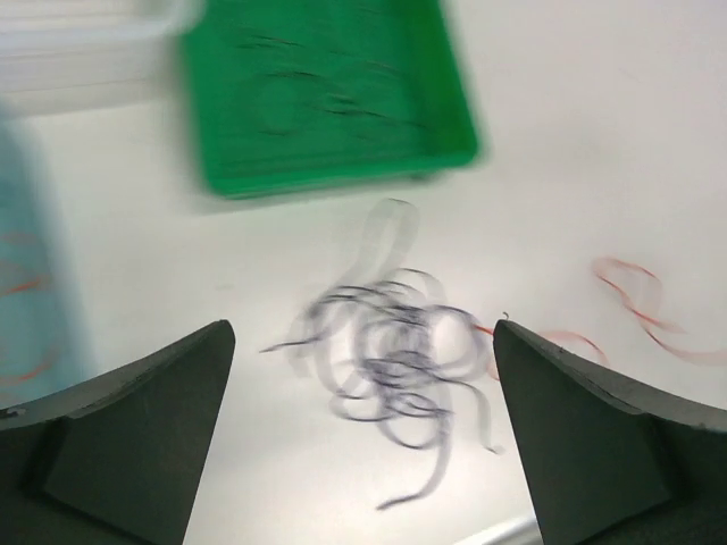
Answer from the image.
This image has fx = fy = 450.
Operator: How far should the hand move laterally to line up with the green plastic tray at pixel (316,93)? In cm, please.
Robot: 3.1 left
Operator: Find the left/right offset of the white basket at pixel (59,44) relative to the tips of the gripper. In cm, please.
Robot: 19.6 left
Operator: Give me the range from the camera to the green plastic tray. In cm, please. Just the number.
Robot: 42.8
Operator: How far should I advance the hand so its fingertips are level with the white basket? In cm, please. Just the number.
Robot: 24.0
